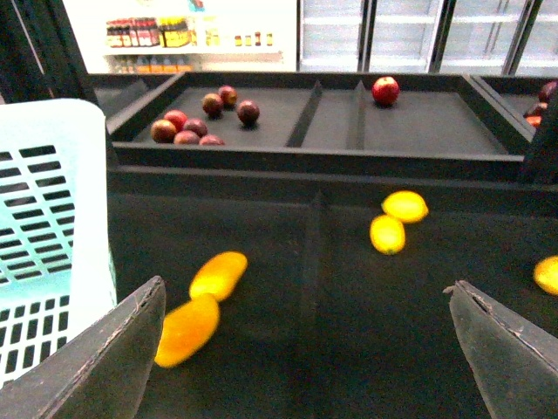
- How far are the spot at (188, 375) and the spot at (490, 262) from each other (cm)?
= 56.4
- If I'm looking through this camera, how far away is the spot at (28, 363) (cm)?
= 32.5
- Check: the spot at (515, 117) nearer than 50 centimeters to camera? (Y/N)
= N.
